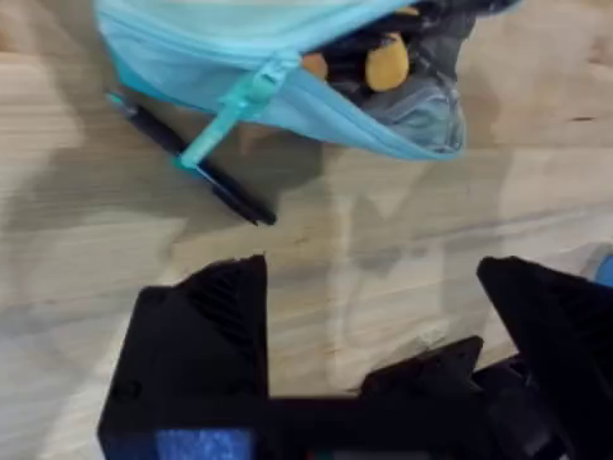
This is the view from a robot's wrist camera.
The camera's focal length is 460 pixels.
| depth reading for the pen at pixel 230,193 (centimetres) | 30 |
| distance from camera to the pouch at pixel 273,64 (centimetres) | 19 |
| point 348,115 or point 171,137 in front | point 348,115 |
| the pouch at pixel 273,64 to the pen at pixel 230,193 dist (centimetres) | 13 |
